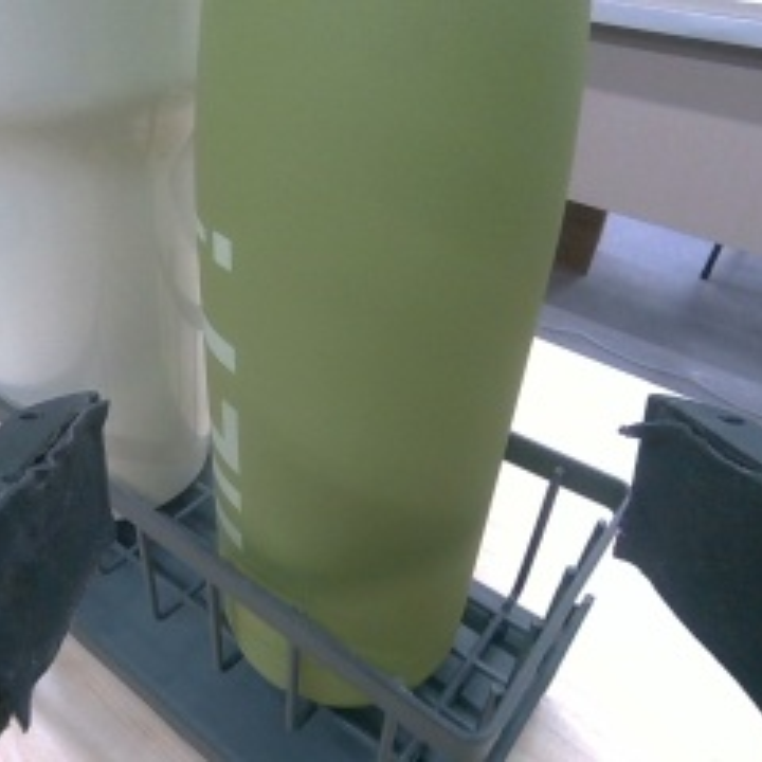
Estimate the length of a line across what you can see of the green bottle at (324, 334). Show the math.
Real span ≈ 5.8 cm
Edges: (213, 329), (527, 344)
Apparent span = √((527 − 213)² + (344 − 329)²) = 314 px
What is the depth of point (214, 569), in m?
0.160
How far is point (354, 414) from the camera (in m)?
0.126
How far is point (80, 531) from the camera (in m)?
0.089
